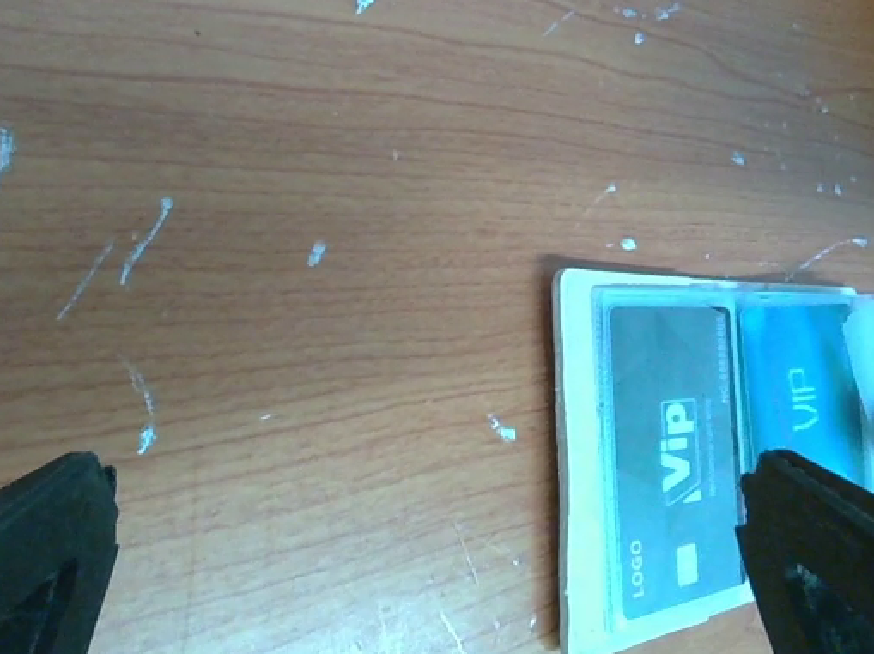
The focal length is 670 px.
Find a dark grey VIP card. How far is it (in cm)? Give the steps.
Location: (670, 354)
Edge pixels: (662, 305), (679, 604)
Size in the image = √((679 - 662)² + (604 - 305)²) = 299 px
True size ≈ 8.6 cm
Depth = focal length · true size / size in the image = 670 · 8.6 / 299 = 19.3 cm
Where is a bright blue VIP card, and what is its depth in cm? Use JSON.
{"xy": [795, 366], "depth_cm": 22.8}
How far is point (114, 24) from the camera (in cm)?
14.3
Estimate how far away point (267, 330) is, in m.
0.151
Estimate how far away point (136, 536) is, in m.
0.133
